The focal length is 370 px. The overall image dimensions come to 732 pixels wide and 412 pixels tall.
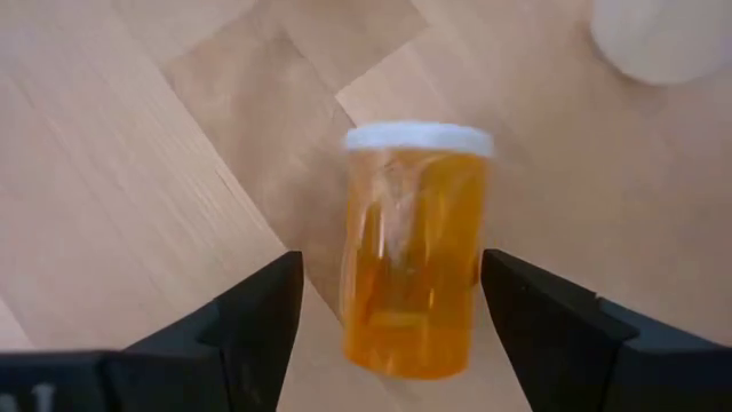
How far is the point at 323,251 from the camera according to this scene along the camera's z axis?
13.7cm

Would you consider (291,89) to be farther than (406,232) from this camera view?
Yes

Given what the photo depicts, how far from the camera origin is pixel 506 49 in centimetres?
14.4

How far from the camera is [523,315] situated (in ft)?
0.289

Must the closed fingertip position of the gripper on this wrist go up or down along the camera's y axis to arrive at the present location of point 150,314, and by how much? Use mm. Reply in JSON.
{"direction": "down", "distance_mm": 21}

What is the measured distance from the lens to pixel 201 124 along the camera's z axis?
0.139 metres

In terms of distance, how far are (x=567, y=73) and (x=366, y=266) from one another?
0.111m

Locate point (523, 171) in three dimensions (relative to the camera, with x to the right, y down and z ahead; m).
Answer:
(0.060, -0.013, 0.141)

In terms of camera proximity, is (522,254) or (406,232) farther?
(522,254)

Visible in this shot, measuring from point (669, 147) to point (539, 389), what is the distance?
0.390 feet

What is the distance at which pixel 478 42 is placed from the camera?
0.472 ft

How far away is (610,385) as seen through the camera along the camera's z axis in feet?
0.203

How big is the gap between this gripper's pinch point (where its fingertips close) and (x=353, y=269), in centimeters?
1.4

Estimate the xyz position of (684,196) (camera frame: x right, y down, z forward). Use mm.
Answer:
(124, -4, 142)

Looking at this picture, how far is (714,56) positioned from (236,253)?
0.201 m

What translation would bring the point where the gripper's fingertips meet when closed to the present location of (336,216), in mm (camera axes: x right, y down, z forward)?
(-21, -14, 29)

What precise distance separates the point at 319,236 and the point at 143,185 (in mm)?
68

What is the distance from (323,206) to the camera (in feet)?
0.453

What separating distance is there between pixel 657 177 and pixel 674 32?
0.059 m

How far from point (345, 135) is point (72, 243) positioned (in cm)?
10.8

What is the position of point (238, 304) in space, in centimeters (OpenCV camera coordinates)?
(-2.4, 1.9, 7.2)

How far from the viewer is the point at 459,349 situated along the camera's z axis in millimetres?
109

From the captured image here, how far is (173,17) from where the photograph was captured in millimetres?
141

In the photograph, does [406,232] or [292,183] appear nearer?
[406,232]

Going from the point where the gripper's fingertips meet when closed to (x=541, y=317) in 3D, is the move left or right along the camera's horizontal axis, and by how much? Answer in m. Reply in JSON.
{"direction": "right", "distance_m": 0.028}
